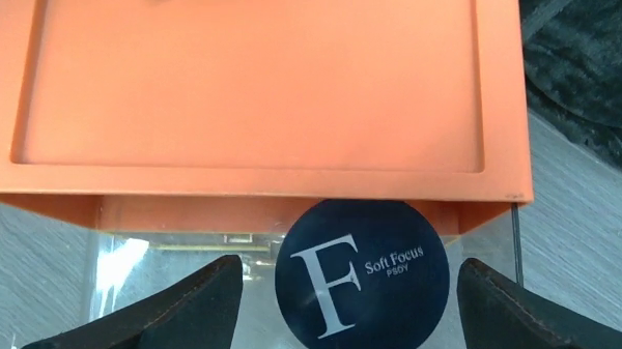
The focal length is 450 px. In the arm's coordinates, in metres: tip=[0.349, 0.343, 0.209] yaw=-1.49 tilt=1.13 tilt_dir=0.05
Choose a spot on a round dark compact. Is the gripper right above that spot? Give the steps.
Round dark compact: at (361, 281)
Where the gripper would land: (345, 270)
Offset right in the picture ≈ 0.005 m
Offset up in the picture ≈ -0.004 m
Picture right, in the arm's axes = (cos(yaw), sin(yaw)) = (cos(-1.49), sin(-1.49)) = (0.081, -0.997)
Picture up, in the arm's axes = (-sin(yaw), cos(yaw)) = (0.997, 0.081)
Move = offset right · picture right + offset up · picture up = 0.005 · (0.081, -0.997) + (-0.004) · (0.997, 0.081) = (-0.004, -0.005) m
New position = tip + move = (0.349, 0.343) + (-0.004, -0.005) = (0.345, 0.338) m
Distance to move = √((-0.004)² + (-0.005)²) = 0.006 m
Lined up (within 0.02 m)? 0.006 < 0.02, so yes
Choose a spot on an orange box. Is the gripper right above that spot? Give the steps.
Orange box: at (243, 73)
Where the gripper would land: (345, 270)
Offset right in the picture ≈ -0.032 m
Offset up in the picture ≈ 0.054 m
Picture right, in the arm's axes = (cos(yaw), sin(yaw)) = (cos(-1.49), sin(-1.49)) = (0.081, -0.997)
Picture up, in the arm's axes = (-sin(yaw), cos(yaw)) = (0.997, 0.081)
Move = offset right · picture right + offset up · picture up = -0.032 · (0.081, -0.997) + 0.054 · (0.997, 0.081) = (0.051, 0.036) m
New position = tip + move = (0.349, 0.343) + (0.051, 0.036) = (0.400, 0.379) m
Distance to move = √(0.051² + 0.036²) = 0.062 m
Lined up (within 0.02 m)? 0.062 ≥ 0.02, so no
